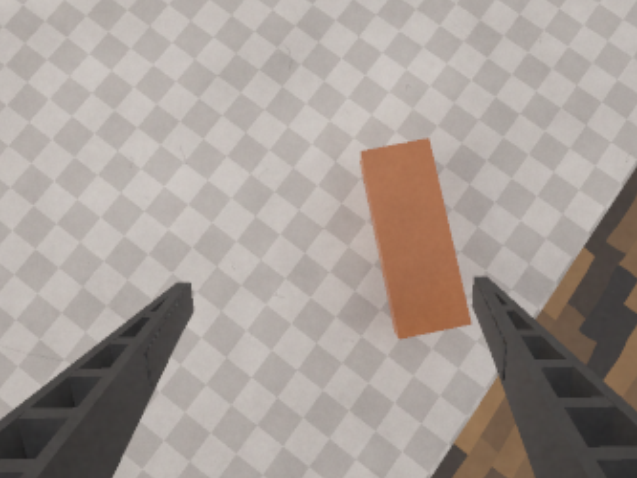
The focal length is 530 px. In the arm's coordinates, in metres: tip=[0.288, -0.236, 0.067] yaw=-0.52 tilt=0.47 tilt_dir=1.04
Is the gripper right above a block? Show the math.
Block: pixel (414, 239)
Going straight down, the gripper lands at: (338, 290)
Gap right in the picture ≈ 0.029 m
Gap up in the picture ≈ 0.018 m
Picture right, in the arm's axes = (cos(yaw), sin(yaw)) = (cos(-0.52), sin(-0.52)) = (0.868, -0.497)
Picture up, in the arm's axes = (-sin(yaw), cos(yaw)) = (0.497, 0.868)
Move = gap right × picture right + gap up × picture up = 0.029 × (0.868, -0.497) + 0.018 × (0.497, 0.868) = (0.034, 0.001) m
Target = tip + move = (0.288, -0.236) + (0.034, 0.001) = (0.322, -0.235) m
Length of the move = √(0.034² + 0.001²) = 0.034 m
Lined up (within 0.02 m)? 0.034 ≥ 0.02, so no
